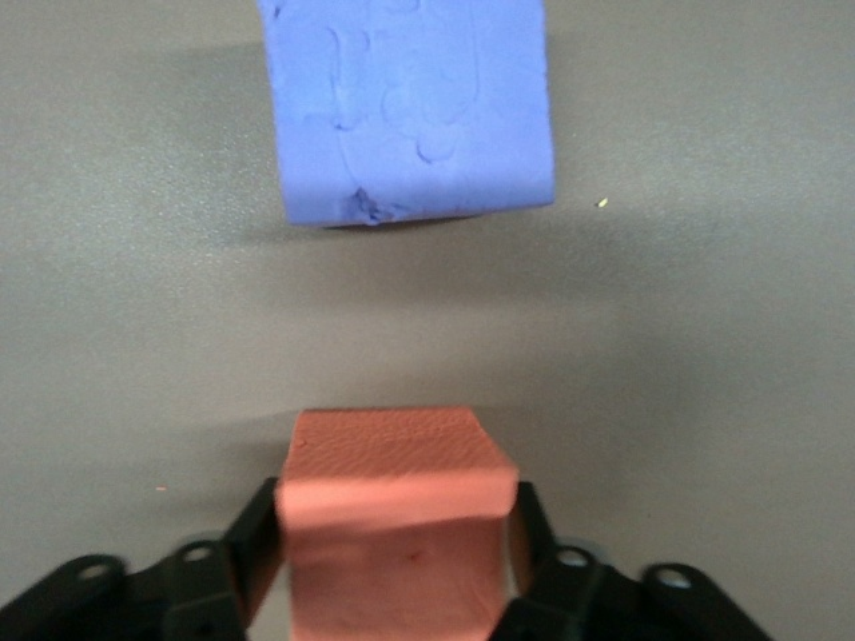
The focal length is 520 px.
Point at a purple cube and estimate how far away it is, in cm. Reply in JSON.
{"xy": [410, 107], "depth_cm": 11.3}
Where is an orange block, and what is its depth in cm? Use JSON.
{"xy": [396, 469], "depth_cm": 13.2}
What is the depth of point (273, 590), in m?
0.192
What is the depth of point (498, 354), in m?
0.186
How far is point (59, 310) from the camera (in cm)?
16.7
